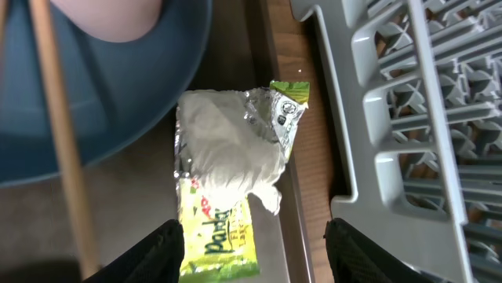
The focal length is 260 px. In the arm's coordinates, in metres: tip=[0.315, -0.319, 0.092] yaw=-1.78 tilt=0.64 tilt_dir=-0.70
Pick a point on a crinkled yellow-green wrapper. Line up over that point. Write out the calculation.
Crinkled yellow-green wrapper: pixel (216, 239)
Spot straight below the gripper: (216, 207)
Gap right in the image ≈ 0.003 m
Gap up in the image ≈ -0.024 m
Image right, in the arm's axes = (cos(yaw), sin(yaw)) = (cos(-1.78), sin(-1.78)) = (-0.208, -0.978)
Image up, in the arm's axes = (-sin(yaw), cos(yaw)) = (0.978, -0.208)
Move = gap right · image right + gap up · image up = 0.003 · (-0.208, -0.978) + (-0.024) · (0.978, -0.208) = (-0.024, 0.002) m
Target = tip + move = (0.315, -0.319) + (-0.024, 0.002) = (0.291, -0.317) m
Distance to move = √((-0.024)² + 0.002²) = 0.024 m
Lined up to begin with (within 0.02 m)? 0.024 ≥ 0.02, so no
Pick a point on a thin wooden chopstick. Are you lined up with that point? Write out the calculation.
Thin wooden chopstick: pixel (63, 149)
Spot straight below the gripper: (216, 207)
Gap right in the image ≈ -0.075 m
Gap up in the image ≈ 0.031 m
Image right, in the arm's axes = (cos(yaw), sin(yaw)) = (cos(-1.78), sin(-1.78)) = (-0.208, -0.978)
Image up, in the arm's axes = (-sin(yaw), cos(yaw)) = (0.978, -0.208)
Move = gap right · image right + gap up · image up = -0.075 · (-0.208, -0.978) + 0.031 · (0.978, -0.208) = (0.046, 0.067) m
Target = tip + move = (0.315, -0.319) + (0.046, 0.067) = (0.361, -0.252) m
Distance to move = √(0.046² + 0.067²) = 0.081 m
Lined up (within 0.02 m)? 0.081 ≥ 0.02, so no
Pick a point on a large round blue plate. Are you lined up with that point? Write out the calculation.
Large round blue plate: pixel (118, 87)
Spot straight below the gripper: (216, 207)
Gap right in the image ≈ -0.062 m
Gap up in the image ≈ 0.075 m
Image right, in the arm's axes = (cos(yaw), sin(yaw)) = (cos(-1.78), sin(-1.78)) = (-0.208, -0.978)
Image up, in the arm's axes = (-sin(yaw), cos(yaw)) = (0.978, -0.208)
Move = gap right · image right + gap up · image up = -0.062 · (-0.208, -0.978) + 0.075 · (0.978, -0.208) = (0.086, 0.045) m
Target = tip + move = (0.315, -0.319) + (0.086, 0.045) = (0.401, -0.274) m
Distance to move = √(0.086² + 0.045²) = 0.097 m
Lined up (within 0.02 m)? 0.097 ≥ 0.02, so no
